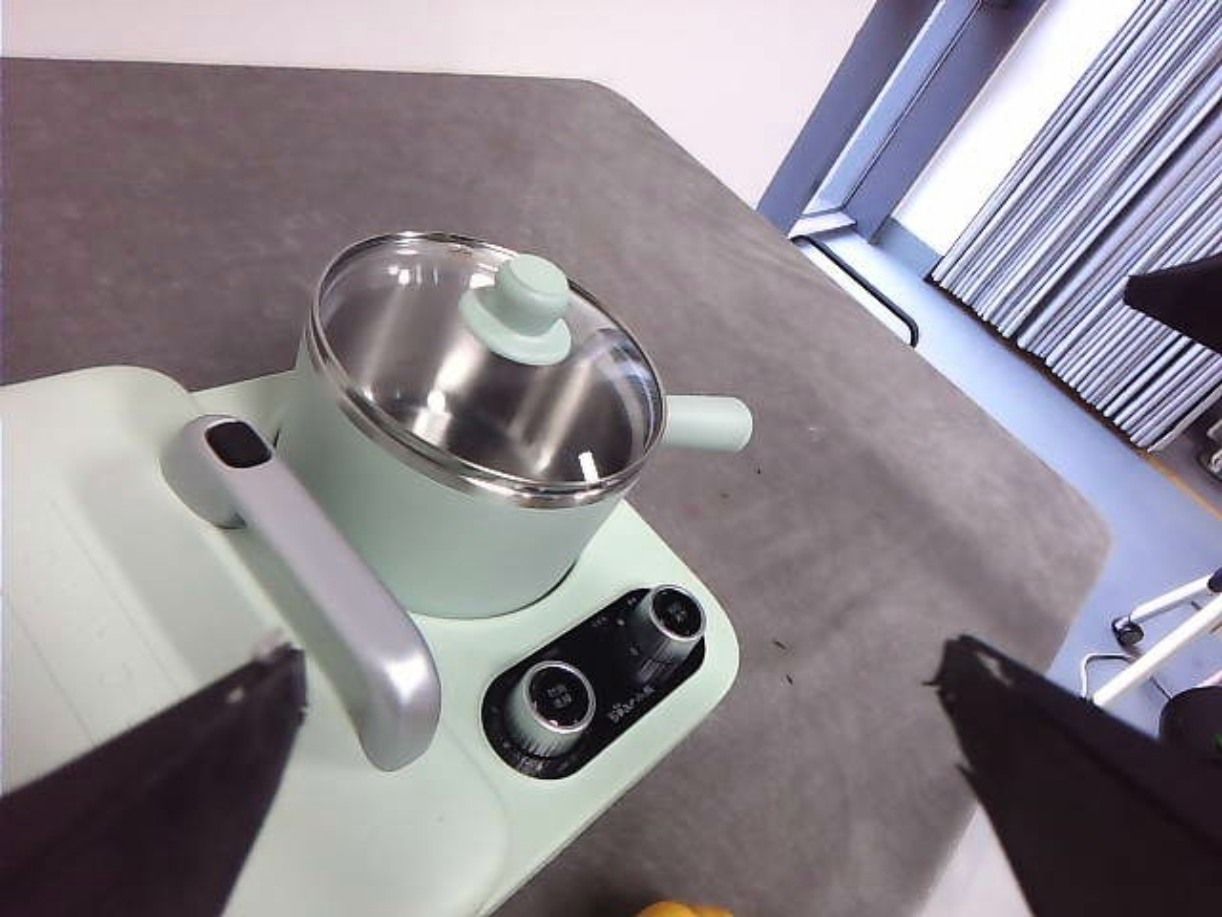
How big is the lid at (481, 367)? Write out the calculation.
Physical size ≈ 15.2 cm
Edge pixels: (312, 319), (662, 420)
Apparent size = √((662 − 312)² + (420 − 319)²) = 364 px
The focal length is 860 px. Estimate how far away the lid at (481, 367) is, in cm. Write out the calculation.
Distance = focal length × physical size ÷ apparent size = 860 × 15.2 ÷ 364 = 35.9 cm
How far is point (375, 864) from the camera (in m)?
0.27
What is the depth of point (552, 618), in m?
0.40
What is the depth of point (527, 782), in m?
0.34
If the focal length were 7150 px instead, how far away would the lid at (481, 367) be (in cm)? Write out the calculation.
Distance = focal length × physical size ÷ apparent size = 7150 × 15.2 ÷ 364 = 298.6 cm
